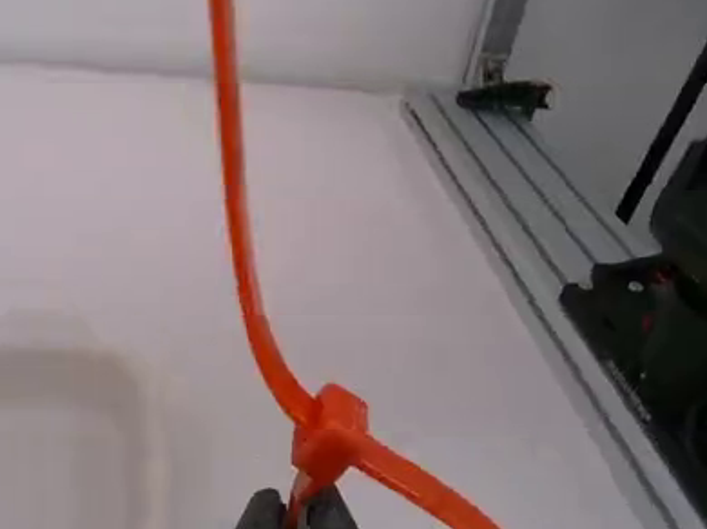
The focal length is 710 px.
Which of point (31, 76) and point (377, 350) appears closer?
point (377, 350)

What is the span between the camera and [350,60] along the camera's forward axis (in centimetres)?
88.0

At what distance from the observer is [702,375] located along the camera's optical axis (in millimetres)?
420

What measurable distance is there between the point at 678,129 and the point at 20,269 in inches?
27.30

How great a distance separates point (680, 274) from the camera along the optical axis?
424 mm

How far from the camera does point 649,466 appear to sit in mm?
427

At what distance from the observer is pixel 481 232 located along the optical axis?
647mm

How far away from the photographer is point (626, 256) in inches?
23.84

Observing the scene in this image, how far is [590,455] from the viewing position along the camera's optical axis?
1.504 feet

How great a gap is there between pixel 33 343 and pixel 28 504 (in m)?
0.089

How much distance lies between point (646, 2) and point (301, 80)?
0.418 m

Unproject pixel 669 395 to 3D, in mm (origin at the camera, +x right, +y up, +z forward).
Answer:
(186, -78, 435)

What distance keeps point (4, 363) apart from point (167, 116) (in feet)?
1.386

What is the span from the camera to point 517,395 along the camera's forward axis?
0.491 metres

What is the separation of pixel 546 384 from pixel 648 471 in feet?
0.314

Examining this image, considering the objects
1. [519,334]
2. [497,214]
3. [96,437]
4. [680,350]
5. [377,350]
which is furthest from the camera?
[497,214]

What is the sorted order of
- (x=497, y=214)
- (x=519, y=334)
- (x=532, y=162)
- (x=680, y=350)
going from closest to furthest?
1. (x=680, y=350)
2. (x=519, y=334)
3. (x=497, y=214)
4. (x=532, y=162)

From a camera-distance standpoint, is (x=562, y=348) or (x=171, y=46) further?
(x=171, y=46)

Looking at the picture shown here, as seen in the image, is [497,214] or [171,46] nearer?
[497,214]

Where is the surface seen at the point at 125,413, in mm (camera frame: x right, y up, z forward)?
(-130, -85, 393)

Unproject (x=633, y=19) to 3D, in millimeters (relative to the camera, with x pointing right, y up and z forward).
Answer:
(332, 293, 870)

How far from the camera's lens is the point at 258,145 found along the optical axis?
72.9 cm

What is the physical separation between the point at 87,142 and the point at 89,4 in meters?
0.215
